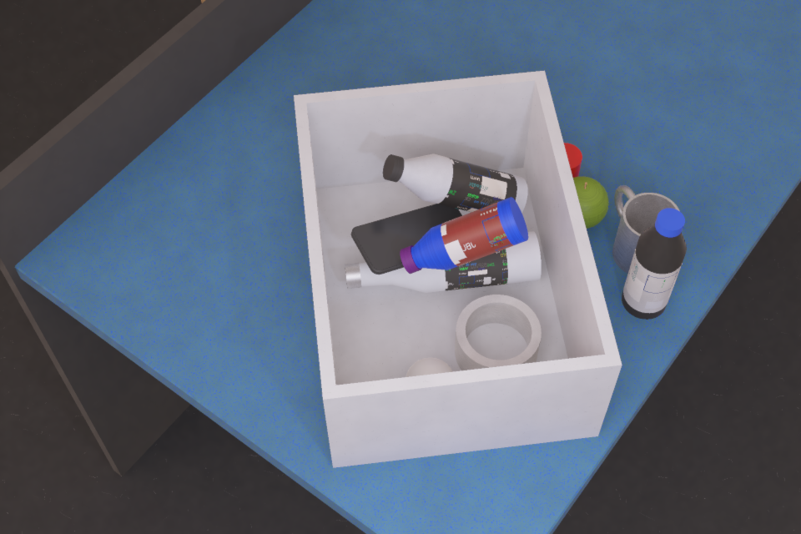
Judging by eye, the bottle at pixel (467, 238) is 1.2 m from the camera.
The photo places the point at (445, 74) at a depth of 1.6 m.
Along the camera's viewing axis, the point at (586, 84) is 1.6 m out.
Of the point at (627, 372) and the point at (43, 391), the one farther from the camera is the point at (43, 391).
As the crow flies, the point at (586, 84) to the bottle at pixel (467, 238) is 0.4 m.
From the viewpoint of this photo, the point at (370, 281) is 1.3 m away.
